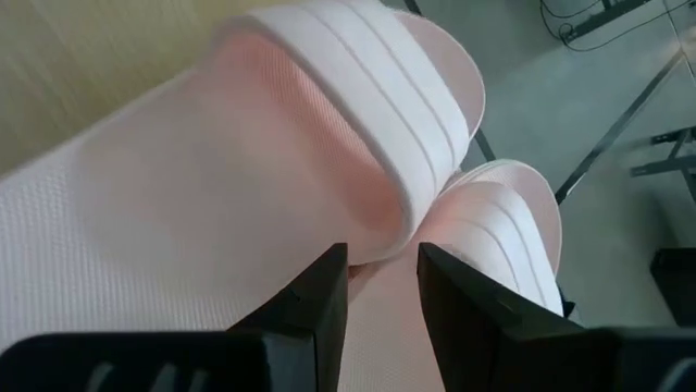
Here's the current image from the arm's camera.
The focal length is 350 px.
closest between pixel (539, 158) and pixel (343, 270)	pixel (343, 270)
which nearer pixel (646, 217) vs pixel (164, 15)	pixel (164, 15)
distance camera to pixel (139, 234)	10.9 cm
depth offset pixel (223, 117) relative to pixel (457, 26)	-189.9 cm
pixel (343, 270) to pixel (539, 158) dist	248.5 cm
